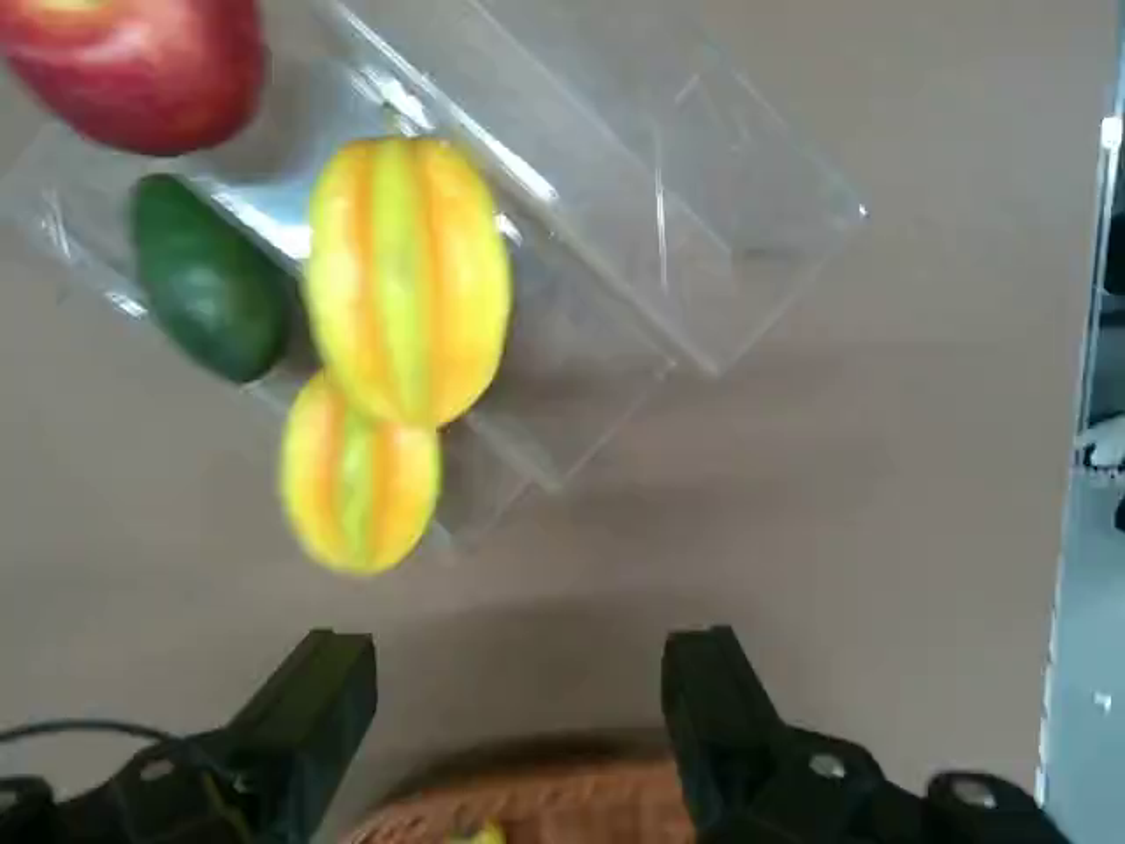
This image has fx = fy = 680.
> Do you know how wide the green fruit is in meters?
That'd be about 0.051 m.
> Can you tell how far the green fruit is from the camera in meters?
It's roughly 0.284 m from the lens.
